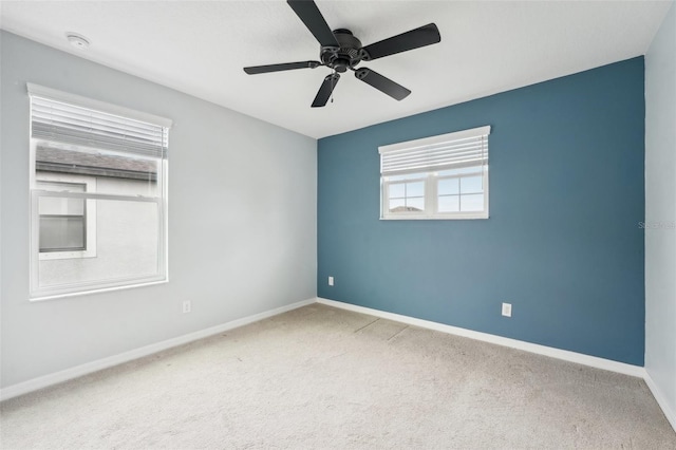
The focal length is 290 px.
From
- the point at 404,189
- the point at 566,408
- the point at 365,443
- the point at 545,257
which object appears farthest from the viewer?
the point at 404,189

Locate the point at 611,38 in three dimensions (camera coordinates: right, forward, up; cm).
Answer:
(194, 208, 132)

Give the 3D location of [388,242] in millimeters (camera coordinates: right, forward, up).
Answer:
(639, 3734, -222)

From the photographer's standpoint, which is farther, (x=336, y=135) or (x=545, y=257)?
(x=336, y=135)

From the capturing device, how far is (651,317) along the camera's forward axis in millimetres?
2156

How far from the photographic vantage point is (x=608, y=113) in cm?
241

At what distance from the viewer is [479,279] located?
3047mm

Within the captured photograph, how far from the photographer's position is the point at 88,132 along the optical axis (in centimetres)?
240

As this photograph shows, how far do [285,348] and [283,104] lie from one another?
253cm

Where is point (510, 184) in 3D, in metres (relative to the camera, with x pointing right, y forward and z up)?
(1.69, 2.87, 0.40)

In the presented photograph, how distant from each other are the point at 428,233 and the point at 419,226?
135 mm

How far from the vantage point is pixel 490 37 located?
2.07m

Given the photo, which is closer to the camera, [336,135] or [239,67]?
[239,67]

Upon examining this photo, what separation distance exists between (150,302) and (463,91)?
3.61 meters

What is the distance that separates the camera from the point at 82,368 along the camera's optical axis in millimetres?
2318

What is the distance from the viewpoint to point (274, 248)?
3.87m

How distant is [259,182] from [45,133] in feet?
6.27

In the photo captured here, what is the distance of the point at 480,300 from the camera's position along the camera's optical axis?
3041 millimetres

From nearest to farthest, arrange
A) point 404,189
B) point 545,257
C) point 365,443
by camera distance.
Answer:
point 365,443 → point 545,257 → point 404,189

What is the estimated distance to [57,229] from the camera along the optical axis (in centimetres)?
230

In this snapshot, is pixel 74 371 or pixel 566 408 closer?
pixel 566 408

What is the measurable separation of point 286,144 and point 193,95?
130cm

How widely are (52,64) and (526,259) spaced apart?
4254mm
